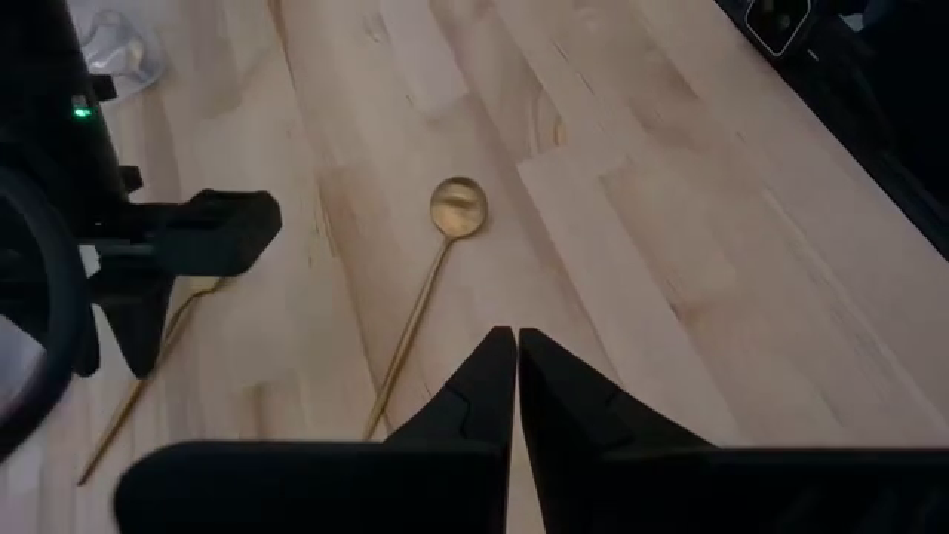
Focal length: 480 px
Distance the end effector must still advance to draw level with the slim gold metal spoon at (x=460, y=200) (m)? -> Still 0.216 metres.
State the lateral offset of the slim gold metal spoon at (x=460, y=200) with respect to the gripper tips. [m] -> It comes to 0.022 metres left.
